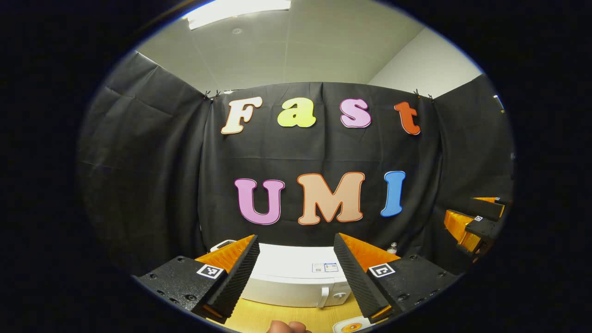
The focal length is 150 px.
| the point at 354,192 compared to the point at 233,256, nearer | point at 233,256 |
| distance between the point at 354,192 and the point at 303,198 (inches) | 10.4 |
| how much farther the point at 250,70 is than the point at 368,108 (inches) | 36.8 |
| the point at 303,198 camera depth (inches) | 28.7 |
